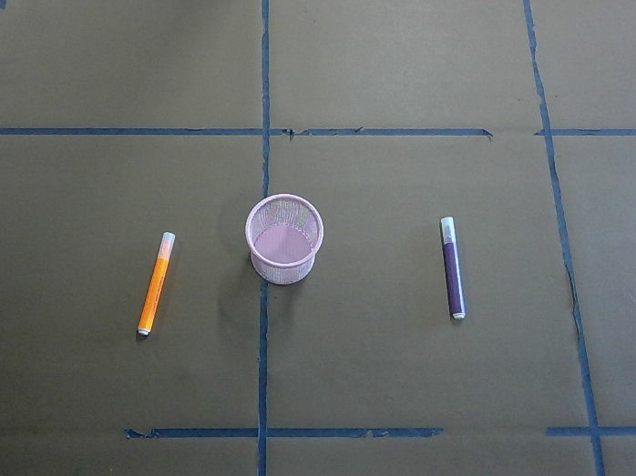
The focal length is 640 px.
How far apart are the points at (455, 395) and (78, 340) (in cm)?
46.7
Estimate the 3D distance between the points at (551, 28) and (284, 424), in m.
0.70
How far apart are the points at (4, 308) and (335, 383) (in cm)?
42.6
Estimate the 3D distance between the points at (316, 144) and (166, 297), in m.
0.30
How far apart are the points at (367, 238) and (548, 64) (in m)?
0.39
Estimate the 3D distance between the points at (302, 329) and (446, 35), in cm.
49.2
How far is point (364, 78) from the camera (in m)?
0.93
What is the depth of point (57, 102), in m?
0.92
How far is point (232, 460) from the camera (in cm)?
74.5
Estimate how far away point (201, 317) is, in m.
0.81
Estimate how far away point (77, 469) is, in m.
0.74
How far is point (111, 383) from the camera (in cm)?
77.9
